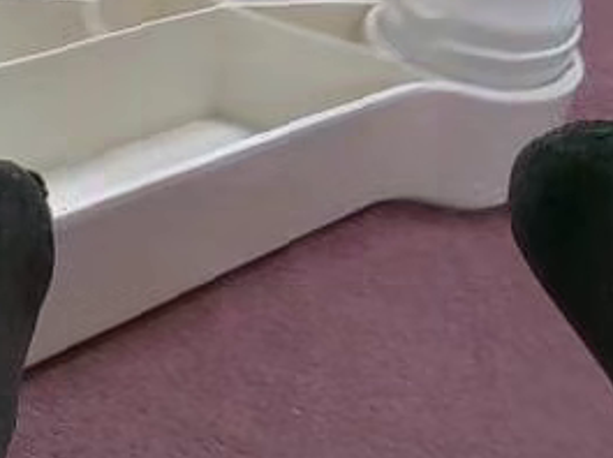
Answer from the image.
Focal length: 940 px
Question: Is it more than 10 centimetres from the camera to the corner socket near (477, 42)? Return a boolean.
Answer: true

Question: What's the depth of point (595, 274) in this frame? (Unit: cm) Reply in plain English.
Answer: In this image, the depth of point (595, 274) is roughly 9.3 centimetres.

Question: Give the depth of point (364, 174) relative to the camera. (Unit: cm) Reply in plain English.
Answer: Along the camera's viewing axis, point (364, 174) is 24.4 centimetres out.

